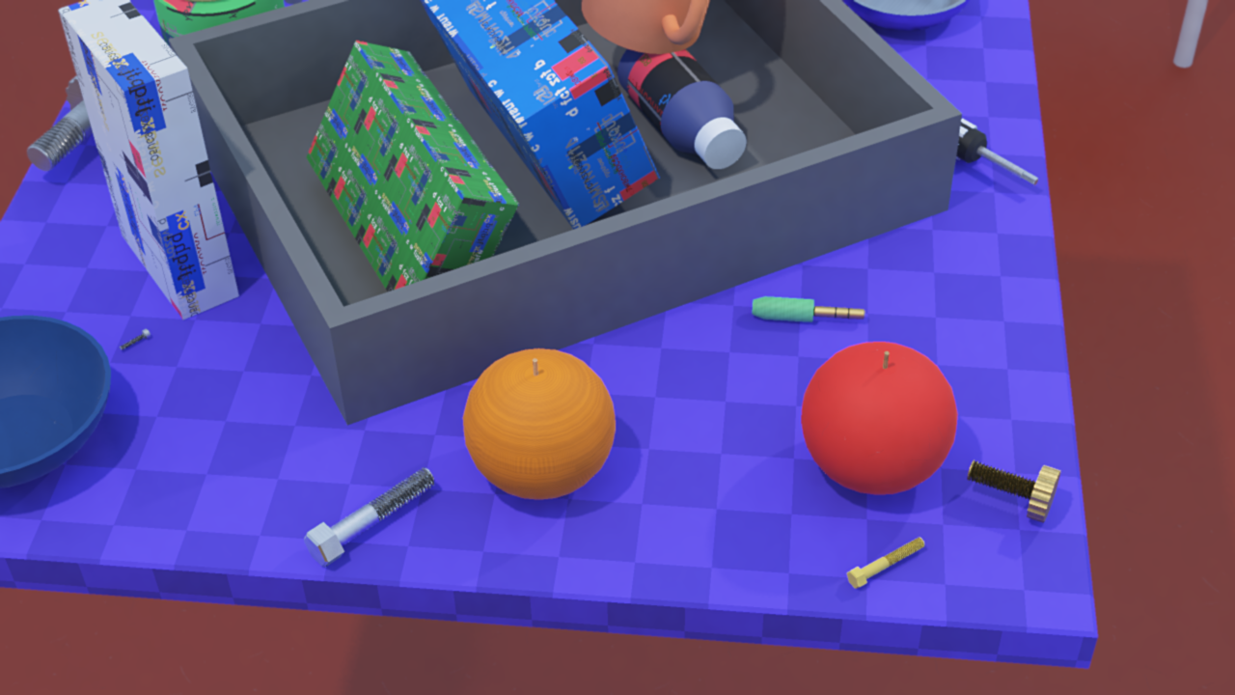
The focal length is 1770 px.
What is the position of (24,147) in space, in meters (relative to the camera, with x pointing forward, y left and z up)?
(2.688, 0.902, 0.305)

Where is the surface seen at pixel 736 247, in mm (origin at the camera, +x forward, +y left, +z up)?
(1039, -70, 59)

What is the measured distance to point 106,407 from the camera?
1.00 metres

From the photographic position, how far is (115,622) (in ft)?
6.71

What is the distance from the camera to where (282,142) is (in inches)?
45.82

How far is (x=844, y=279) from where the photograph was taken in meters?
1.06

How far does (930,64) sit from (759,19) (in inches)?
4.80

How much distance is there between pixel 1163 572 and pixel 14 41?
1.97 meters

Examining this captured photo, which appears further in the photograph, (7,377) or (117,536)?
(7,377)

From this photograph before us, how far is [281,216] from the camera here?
997 mm

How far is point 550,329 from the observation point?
101.0 centimetres

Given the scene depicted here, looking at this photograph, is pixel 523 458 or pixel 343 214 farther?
pixel 343 214

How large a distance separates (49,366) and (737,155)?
43.6cm

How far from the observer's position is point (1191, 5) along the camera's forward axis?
2.71 m

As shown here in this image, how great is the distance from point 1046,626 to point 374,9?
59.5cm

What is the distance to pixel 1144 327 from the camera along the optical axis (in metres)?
2.37

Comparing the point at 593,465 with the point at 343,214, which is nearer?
the point at 593,465

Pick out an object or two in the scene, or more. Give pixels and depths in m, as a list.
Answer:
- box [151, 152]: 0.963 m
